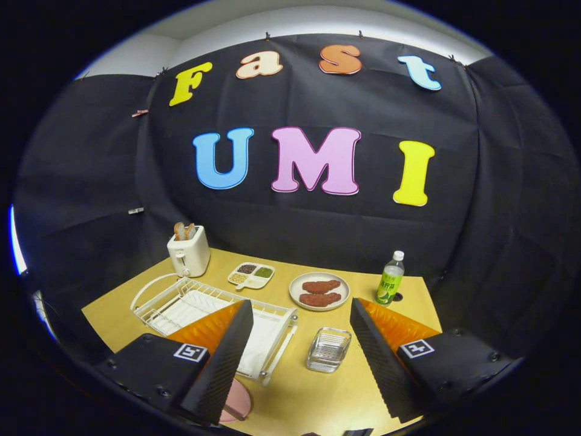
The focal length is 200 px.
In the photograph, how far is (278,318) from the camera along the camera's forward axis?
0.46 m

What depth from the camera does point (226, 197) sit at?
2.784 ft

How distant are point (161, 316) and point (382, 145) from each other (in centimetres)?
99.8

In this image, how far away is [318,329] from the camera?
42.6cm

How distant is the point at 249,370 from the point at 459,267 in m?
0.93

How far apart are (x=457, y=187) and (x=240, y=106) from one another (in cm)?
101.2

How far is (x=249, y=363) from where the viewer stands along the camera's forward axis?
1.020 feet

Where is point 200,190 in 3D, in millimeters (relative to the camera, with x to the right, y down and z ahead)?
(-434, -154, 875)

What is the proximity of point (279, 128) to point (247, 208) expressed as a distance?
0.40m

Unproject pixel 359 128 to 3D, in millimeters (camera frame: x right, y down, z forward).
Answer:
(254, -390, 645)

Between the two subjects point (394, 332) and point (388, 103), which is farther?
point (388, 103)

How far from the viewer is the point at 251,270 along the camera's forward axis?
2.241ft

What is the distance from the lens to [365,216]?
2.378ft

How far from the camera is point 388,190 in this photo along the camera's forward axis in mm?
680

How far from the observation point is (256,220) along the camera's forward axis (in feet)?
2.75

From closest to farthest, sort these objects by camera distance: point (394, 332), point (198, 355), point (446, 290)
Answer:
point (198, 355)
point (394, 332)
point (446, 290)

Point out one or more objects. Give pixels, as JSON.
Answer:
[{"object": "clear ribbed basket", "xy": [328, 350]}, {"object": "pink plate", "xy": [238, 402]}, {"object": "white wire rack", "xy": [273, 315]}]

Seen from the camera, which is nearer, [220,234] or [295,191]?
[295,191]
